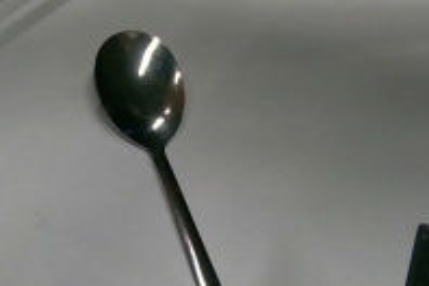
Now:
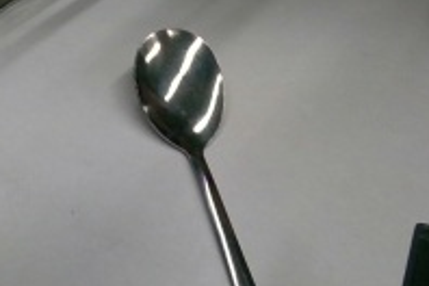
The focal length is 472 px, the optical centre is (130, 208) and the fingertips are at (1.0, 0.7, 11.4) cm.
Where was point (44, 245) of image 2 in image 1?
[9, 246]
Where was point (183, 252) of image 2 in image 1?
[146, 247]
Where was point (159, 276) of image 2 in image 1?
[123, 271]
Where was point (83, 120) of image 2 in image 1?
[45, 122]
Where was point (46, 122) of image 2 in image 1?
[9, 125]
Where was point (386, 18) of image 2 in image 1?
[342, 16]
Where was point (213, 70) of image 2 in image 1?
[172, 69]
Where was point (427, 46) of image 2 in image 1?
[382, 42]
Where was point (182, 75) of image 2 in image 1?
[141, 76]
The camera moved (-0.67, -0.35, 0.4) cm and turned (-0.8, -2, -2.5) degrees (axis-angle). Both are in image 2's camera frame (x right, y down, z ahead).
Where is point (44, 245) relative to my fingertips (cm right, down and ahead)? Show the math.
Same point in image 1: (9, 246)
Lens distortion: small
Without the rotation = (9, 246) rotated by (0.8, 2, 2.5) degrees = (25, 234)
Disparity in x = 25 − 44 = -19 px
Pixels from centre = 25 − 130 = -105 px
Depth = (focal length × move right − pixels from centre × move ahead) ÷ disparity = (472 × (-0.67) − (-105) × 0.4) ÷ (-19) = (-316.24 − (-42)) ÷ (-19) = -274.24 ÷ (-19) = 14.4 cm
Right of the camera = (x − centre x) × depth ÷ focal length = (44 − 130) × 14.4 ÷ 472 = -2.6 cm
Down from the camera = (y − centre y) × depth ÷ focal length = (245 − 208) × 14.4 ÷ 472 = 1.1 cm
From the fingertips = (right, down, depth) − fingertips = (-2.6, 1.1, 14.4) − (1.0, 0.7, 11.4) = (-3.6, 0.4, 3.0) cm
Between the fingers? no
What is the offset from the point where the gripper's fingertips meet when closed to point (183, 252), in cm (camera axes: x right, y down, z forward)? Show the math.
Same point in image 1: (146, 247)
Lens distortion: small
Without the rotation = (146, 247) rotated by (0.8, 2, 2.5) degrees = (161, 241)
Disparity in x = 161 − 183 = -22 px
Pixels from centre = 161 − 130 = 31 px
Depth = (focal length × move right − pixels from centre × move ahead) ÷ disparity = (472 × (-0.67) − 31 × 0.4) ÷ (-22) = (-316.24 − 12.4) ÷ (-22) = -328.64 ÷ (-22) = 14.9 cm
Right of the camera = (x − centre x) × depth ÷ focal length = (183 − 130) × 14.9 ÷ 472 = 1.7 cm
Down from the camera = (y − centre y) × depth ÷ focal length = (252 − 208) × 14.9 ÷ 472 = 1.4 cm
From the fingertips = (right, down, depth) − fingertips = (1.7, 1.4, 14.9) − (1.0, 0.7, 11.4) = (0.7, 0.7, 3.5) cm
Between the fingers? no
